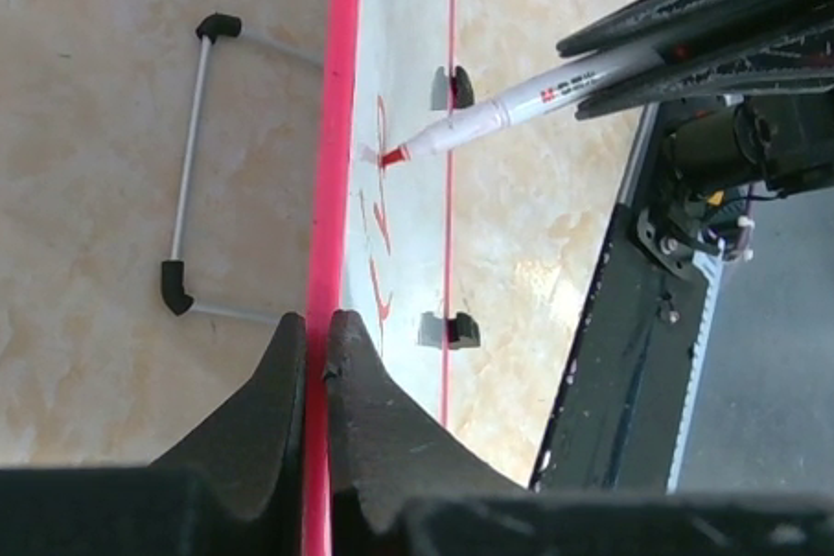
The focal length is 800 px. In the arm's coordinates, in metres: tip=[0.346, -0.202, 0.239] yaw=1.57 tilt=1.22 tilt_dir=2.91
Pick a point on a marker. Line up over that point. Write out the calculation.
Marker: at (566, 81)
Going straight down, the gripper lands at: (37, 400)
Error right in the picture ≈ 0.074 m
Error up in the picture ≈ 0.071 m
Picture right, in the arm's axes = (cos(yaw), sin(yaw)) = (cos(1.57), sin(1.57)) = (0.001, 1.000)
Picture up, in the arm's axes = (-sin(yaw), cos(yaw)) = (-1.000, 0.001)
Move = error right × picture right + error up × picture up = 0.074 × (0.001, 1.000) + 0.071 × (-1.000, 0.001) = (-0.071, 0.074) m
Goal = tip + move = (0.346, -0.202) + (-0.071, 0.074) = (0.275, -0.128) m
Length of the move = √((-0.071)² + 0.074²) = 0.103 m
Already lined up (within 0.02 m)? 0.103 ≥ 0.02, so no
